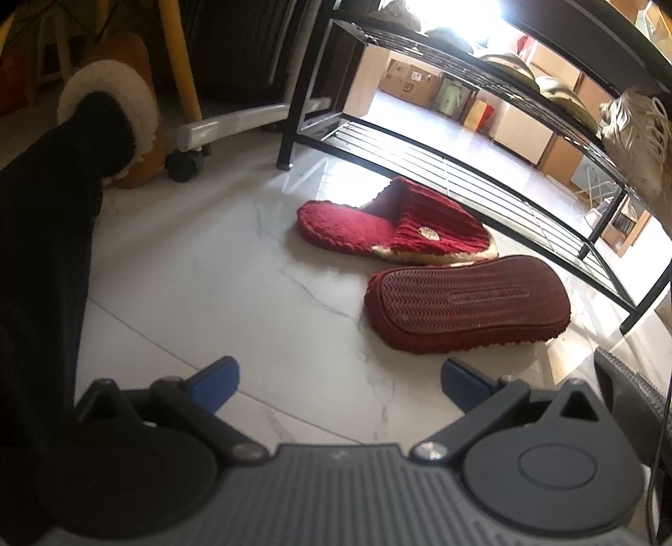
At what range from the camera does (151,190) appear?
1.054 ft

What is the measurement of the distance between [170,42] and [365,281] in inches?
16.32

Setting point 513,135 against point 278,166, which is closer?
point 278,166

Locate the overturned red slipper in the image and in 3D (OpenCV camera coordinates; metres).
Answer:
[466,305], at (0.121, 0.018, 0.276)

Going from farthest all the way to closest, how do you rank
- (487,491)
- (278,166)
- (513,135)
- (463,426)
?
(513,135) > (278,166) > (463,426) > (487,491)

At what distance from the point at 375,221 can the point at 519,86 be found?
0.28 metres

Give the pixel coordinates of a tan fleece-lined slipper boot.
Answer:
(122, 101)

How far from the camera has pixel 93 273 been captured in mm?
213

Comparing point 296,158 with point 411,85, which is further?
point 411,85

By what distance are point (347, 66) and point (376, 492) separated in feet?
2.43

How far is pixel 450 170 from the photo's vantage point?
0.72m

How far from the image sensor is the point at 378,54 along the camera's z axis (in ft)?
2.56

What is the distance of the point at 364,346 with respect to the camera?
0.25 meters

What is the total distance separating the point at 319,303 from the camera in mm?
270

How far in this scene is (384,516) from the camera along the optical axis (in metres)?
0.04

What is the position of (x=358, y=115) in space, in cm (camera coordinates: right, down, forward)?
(6.9, -56.0, 91.4)

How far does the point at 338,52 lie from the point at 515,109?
2.27 metres

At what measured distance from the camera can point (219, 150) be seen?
44.6 cm

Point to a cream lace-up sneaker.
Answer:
[639, 139]

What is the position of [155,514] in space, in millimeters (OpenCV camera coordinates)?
(-31, 39, 35)

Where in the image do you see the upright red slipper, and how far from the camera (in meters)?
(395, 229), 0.361 meters

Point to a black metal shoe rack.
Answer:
(474, 206)
